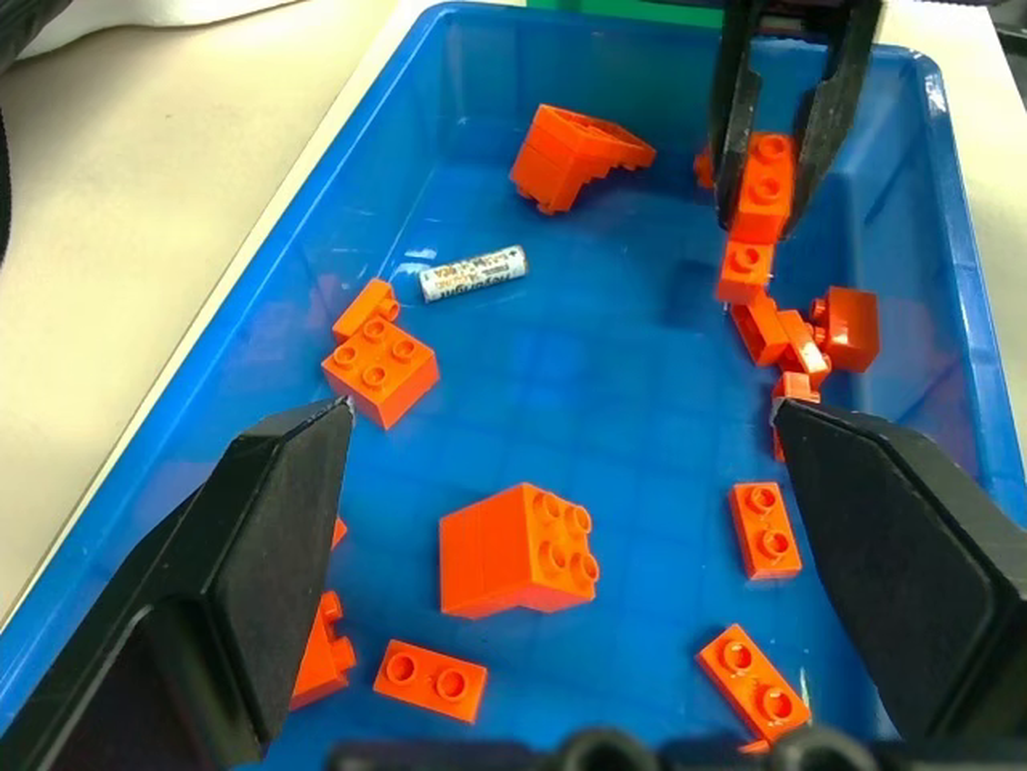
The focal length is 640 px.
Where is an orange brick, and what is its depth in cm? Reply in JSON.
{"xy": [434, 681], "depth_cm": 17.6}
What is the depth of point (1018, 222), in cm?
28.7
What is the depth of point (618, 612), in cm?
19.4
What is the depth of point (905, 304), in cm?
22.0
